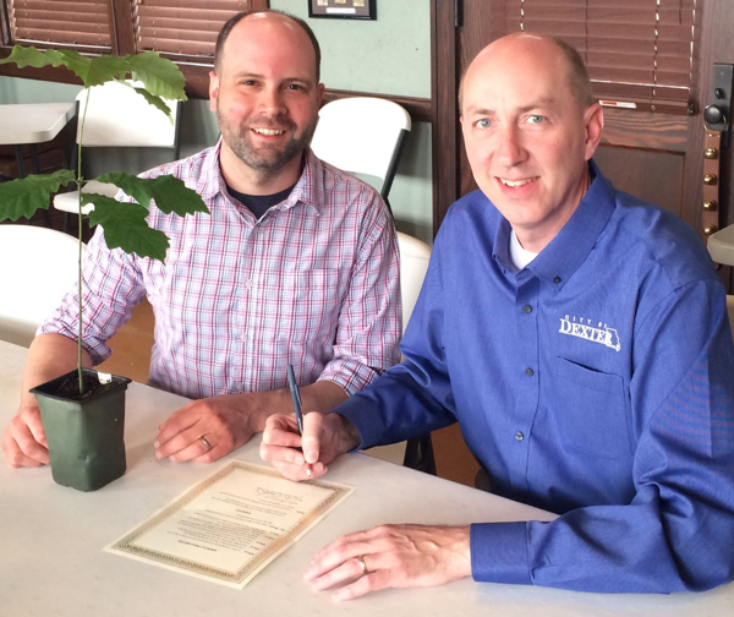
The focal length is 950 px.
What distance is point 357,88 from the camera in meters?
4.23

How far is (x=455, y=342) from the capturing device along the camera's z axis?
1.64 m

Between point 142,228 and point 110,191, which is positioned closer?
point 142,228

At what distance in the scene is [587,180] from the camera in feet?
4.99

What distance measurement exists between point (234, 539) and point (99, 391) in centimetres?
31

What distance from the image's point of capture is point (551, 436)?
149 centimetres

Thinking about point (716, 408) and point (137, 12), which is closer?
point (716, 408)

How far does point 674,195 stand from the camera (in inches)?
137

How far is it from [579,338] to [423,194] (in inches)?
111

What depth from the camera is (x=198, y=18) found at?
4645 millimetres

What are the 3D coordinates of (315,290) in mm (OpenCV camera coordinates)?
(-106, -36, 1926)

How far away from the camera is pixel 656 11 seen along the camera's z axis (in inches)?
128

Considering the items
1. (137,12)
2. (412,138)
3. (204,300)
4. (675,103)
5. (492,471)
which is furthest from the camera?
(137,12)

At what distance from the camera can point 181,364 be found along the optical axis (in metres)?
1.99

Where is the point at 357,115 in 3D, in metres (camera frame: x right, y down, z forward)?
(-0.04, -0.82, 4.04)

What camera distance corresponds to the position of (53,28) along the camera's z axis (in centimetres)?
531

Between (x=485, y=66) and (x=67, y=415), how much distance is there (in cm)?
81

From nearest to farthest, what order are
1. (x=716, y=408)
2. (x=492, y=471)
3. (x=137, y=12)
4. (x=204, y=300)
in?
(x=716, y=408) → (x=492, y=471) → (x=204, y=300) → (x=137, y=12)

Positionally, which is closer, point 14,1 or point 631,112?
point 631,112

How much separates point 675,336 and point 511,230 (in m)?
0.42

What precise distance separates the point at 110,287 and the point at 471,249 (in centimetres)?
82

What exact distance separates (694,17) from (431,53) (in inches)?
43.6

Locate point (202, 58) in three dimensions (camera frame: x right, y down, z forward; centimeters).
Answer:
(-82, -124, 470)
